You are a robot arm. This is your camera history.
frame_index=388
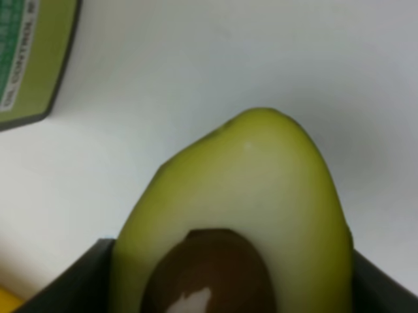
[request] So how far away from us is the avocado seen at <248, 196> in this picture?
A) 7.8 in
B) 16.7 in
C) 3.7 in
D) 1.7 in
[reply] C
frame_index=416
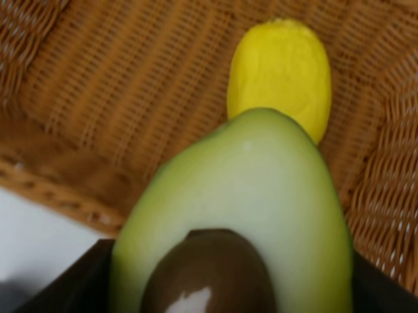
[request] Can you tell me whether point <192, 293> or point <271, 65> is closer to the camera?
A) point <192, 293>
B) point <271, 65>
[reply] A
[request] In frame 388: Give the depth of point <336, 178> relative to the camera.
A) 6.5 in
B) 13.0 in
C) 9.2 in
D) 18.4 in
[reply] A
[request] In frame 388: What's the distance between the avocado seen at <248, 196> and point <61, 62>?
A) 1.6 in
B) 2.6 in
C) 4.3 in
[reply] C
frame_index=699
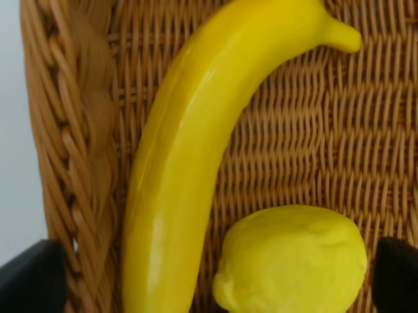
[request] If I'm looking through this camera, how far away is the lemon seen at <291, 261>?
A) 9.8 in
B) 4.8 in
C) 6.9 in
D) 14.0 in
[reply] C
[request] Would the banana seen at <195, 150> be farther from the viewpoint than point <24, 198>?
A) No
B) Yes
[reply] A
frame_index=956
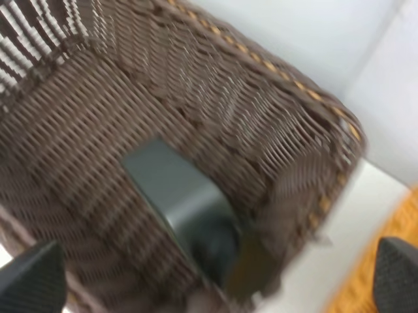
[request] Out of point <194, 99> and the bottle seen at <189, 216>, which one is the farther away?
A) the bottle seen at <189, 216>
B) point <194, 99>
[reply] B
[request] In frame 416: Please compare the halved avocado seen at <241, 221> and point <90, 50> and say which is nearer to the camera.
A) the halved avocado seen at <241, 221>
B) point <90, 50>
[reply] A
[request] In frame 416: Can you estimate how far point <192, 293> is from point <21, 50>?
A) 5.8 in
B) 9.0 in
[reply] B
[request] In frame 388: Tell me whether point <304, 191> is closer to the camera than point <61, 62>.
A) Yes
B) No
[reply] A
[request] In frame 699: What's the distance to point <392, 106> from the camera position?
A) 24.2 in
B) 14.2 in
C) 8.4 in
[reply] C
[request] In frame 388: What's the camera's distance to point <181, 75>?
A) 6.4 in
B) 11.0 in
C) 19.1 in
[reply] A
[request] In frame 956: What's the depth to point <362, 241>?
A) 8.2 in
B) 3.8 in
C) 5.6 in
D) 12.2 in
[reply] D
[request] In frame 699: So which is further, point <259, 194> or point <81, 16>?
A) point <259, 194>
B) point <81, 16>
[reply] A
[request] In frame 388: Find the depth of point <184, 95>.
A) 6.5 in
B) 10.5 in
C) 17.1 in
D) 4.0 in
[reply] A
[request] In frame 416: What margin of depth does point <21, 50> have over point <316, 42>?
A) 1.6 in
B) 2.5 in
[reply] A
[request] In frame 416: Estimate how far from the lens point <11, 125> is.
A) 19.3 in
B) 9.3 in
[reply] B
